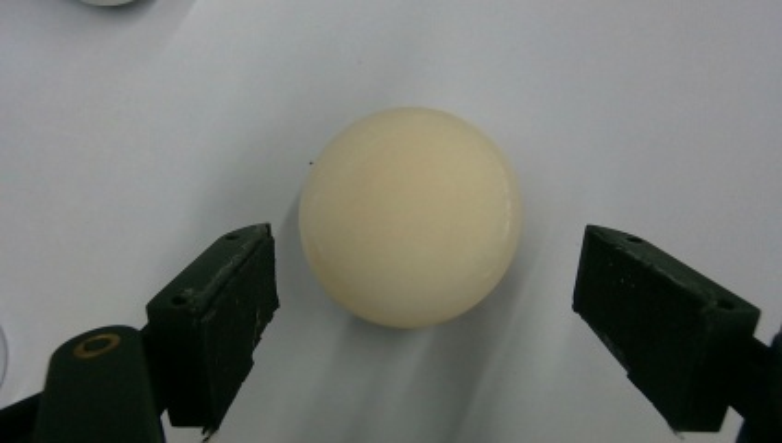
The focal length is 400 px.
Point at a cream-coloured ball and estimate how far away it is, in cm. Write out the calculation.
Location: (412, 202)
Edges: (331, 296), (487, 139)
Apparent size = √((487 − 331)² + (296 − 139)²) = 221 px
Physical size ≈ 6.6 cm
Distance = focal length × physical size / apparent size = 400 × 6.6 / 221 = 11.9 cm
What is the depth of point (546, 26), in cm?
16.0
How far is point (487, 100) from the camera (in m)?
0.156
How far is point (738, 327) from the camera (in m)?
0.062
